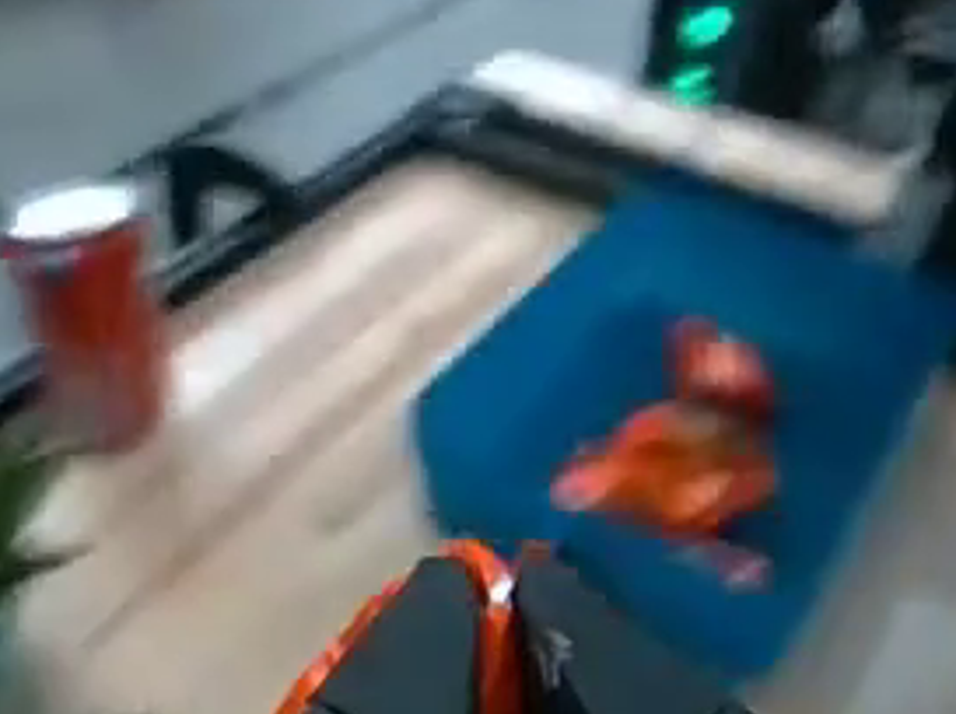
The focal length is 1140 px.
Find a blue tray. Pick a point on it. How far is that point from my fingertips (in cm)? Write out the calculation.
Where the fingertips would meet: pixel (494, 621), depth ≈ 11.0 cm
Blue tray: pixel (698, 253), depth ≈ 64.7 cm
Forward = object depth − fingertip depth = 64.7 − 11.0 = 53.7 cm
Right of the fingertips ≈ 16.7 cm
Down from the fingertips ≈ -11.5 cm
Straight-line distance = √(forward² + right² + down²) = √(53.7² + 16.7² + (-11.5)²) = 57.4 cm
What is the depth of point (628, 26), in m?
3.196
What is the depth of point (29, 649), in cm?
48.0
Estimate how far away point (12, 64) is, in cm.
295.3
